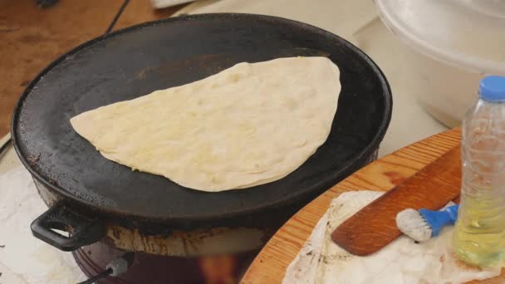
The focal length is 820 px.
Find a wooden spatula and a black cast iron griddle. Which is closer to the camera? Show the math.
Wooden spatula: pixel (399, 199), depth ≈ 98.9 cm
Black cast iron griddle: pixel (178, 67), depth ≈ 136.7 cm
Depths: 98.9 < 136.7
Closer to the camera: wooden spatula
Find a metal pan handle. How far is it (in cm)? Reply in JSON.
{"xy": [70, 225], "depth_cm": 108.0}
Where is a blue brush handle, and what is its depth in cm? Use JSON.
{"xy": [440, 218], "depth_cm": 94.1}
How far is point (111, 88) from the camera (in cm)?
131.7
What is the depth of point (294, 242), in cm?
97.1
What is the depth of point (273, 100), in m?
1.270
